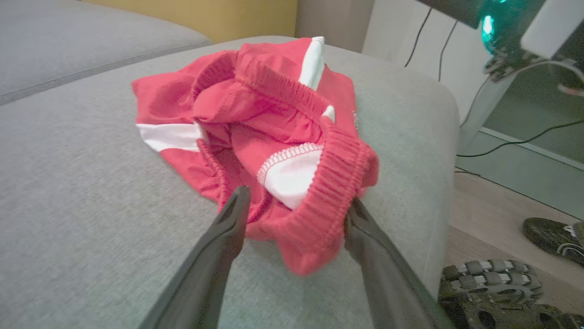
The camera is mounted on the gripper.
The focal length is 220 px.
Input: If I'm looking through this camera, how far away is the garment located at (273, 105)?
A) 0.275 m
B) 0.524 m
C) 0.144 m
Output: C
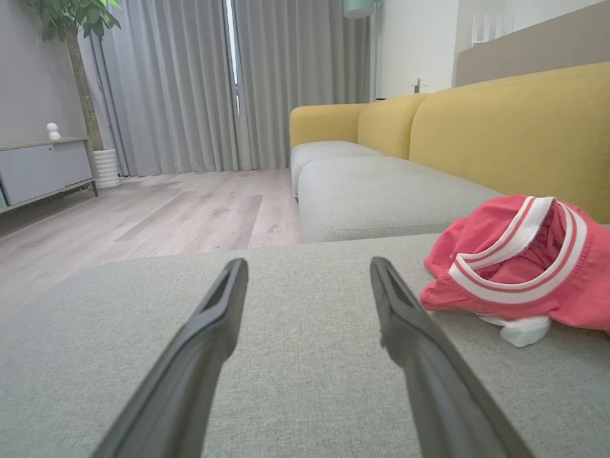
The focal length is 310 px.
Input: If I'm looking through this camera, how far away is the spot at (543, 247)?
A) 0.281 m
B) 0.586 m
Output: A
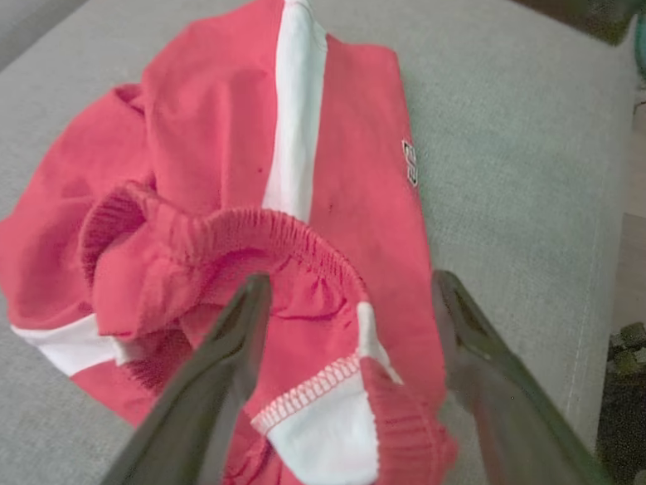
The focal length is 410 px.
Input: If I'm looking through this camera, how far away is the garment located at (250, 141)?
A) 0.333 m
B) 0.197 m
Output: B
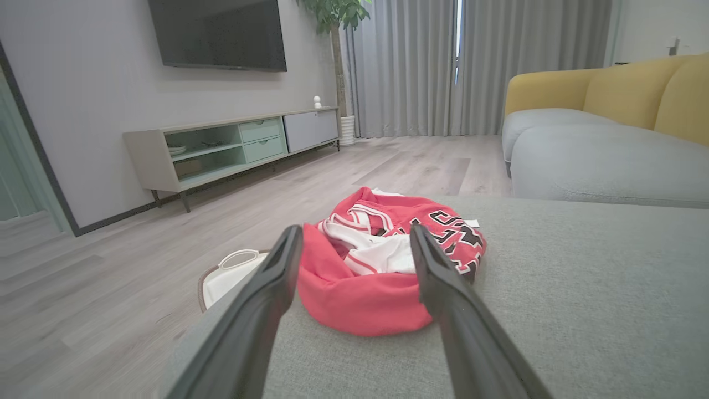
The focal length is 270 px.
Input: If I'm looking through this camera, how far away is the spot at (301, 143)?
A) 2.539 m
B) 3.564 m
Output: A
